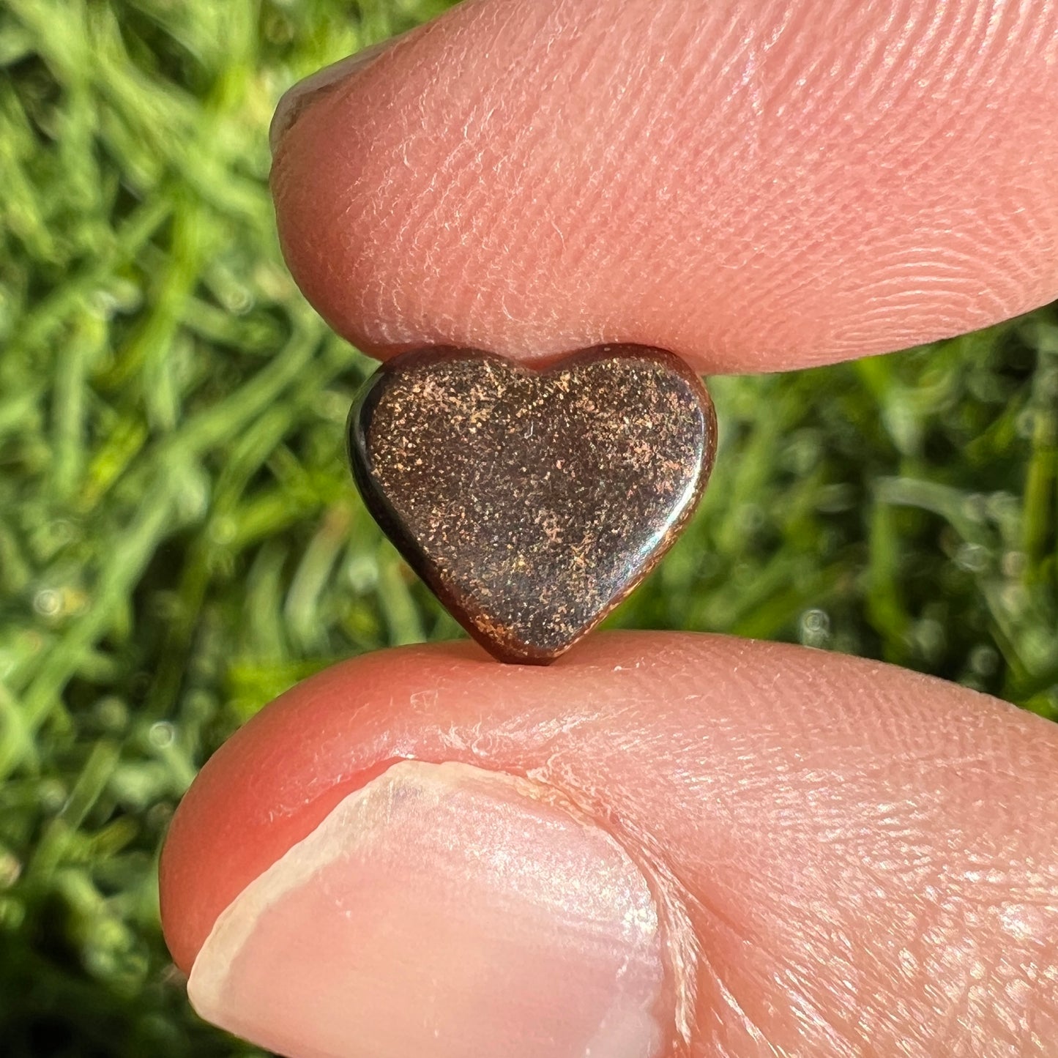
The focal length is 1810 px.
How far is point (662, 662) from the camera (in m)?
0.055
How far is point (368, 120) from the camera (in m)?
0.054
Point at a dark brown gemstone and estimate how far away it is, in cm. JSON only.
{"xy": [534, 482], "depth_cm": 5.3}
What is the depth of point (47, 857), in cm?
6.9
